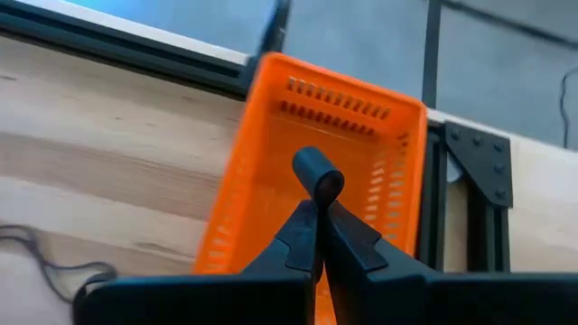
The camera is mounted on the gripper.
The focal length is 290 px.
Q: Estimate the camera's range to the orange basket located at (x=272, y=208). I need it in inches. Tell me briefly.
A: 8.4in from the camera.
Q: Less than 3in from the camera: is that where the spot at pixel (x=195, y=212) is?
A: No.
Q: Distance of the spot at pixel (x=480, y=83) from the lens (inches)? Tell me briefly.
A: Close to 56.9in.
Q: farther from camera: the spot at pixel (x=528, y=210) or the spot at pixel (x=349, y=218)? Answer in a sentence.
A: That would be the spot at pixel (x=528, y=210).
